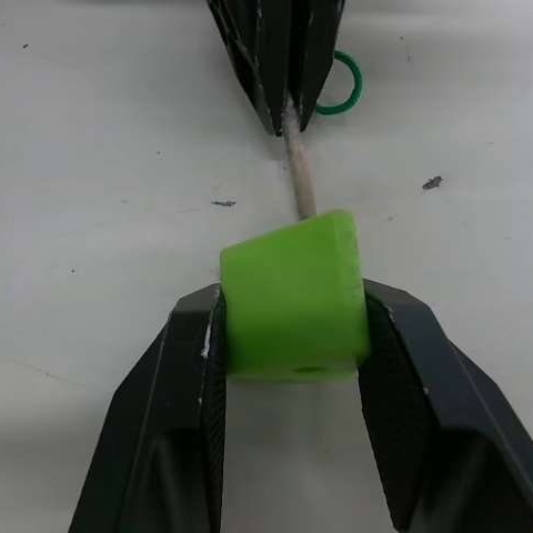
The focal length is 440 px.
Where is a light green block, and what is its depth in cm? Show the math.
Location: (292, 293)
Endpoints: (288, 226), (300, 379)
Apparent size = sqrt((300 - 288)^2 + (379 - 226)^2) = 153 px
True size: about 3.1 cm
Depth = focal length * true size / apparent size = 440 * 3.1 / 153 = 8.9 cm
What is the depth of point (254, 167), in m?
0.118
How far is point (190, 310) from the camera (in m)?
0.079
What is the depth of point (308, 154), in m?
0.120
